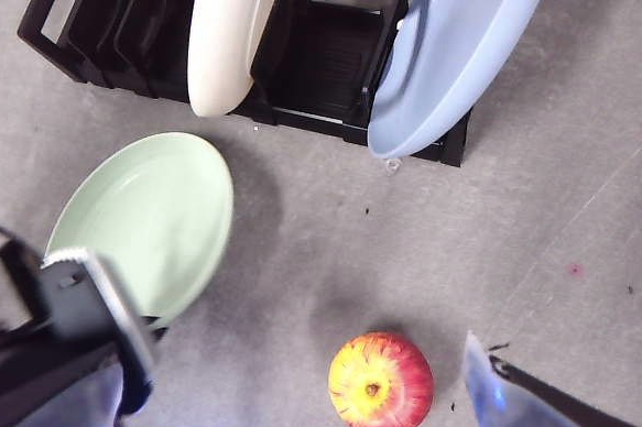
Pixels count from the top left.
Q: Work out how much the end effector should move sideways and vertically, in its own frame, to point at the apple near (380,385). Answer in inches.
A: right: 2.1, down: 4.8
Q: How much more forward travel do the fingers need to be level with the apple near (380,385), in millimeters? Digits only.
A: 159
